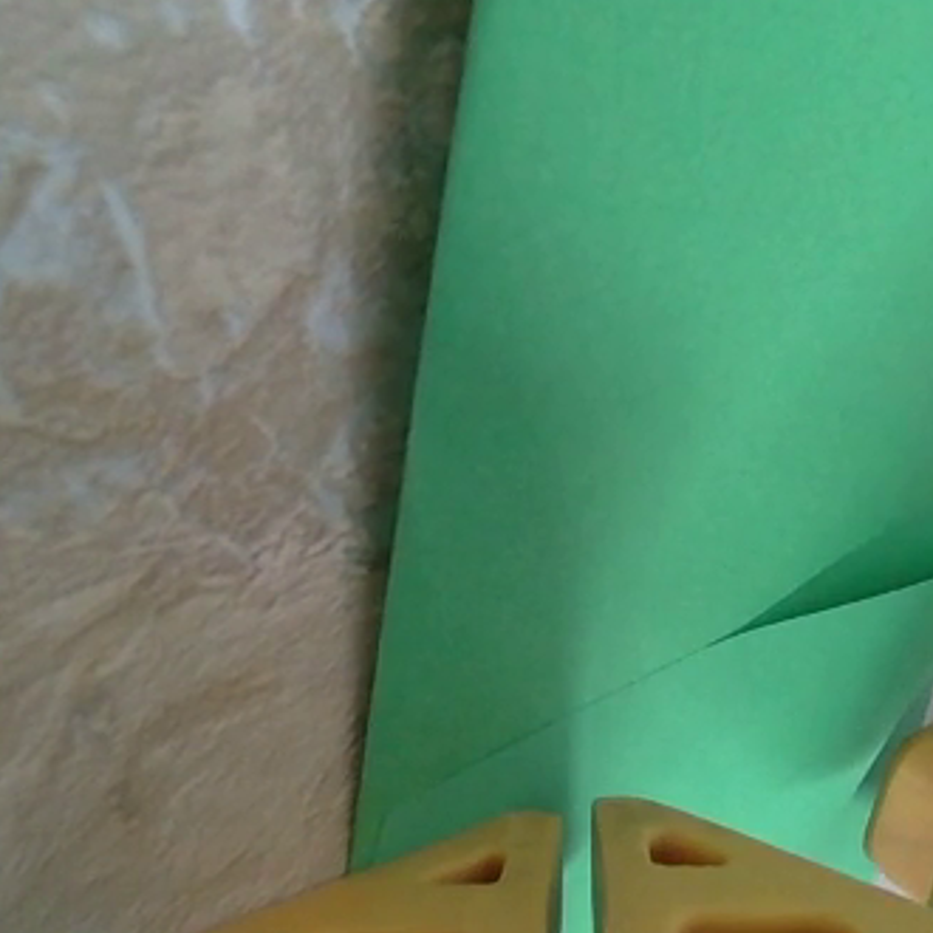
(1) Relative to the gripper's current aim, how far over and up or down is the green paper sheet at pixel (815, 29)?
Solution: 1.8 centimetres right; 6.4 centimetres up
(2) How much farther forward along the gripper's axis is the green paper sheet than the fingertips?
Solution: 1.6 centimetres
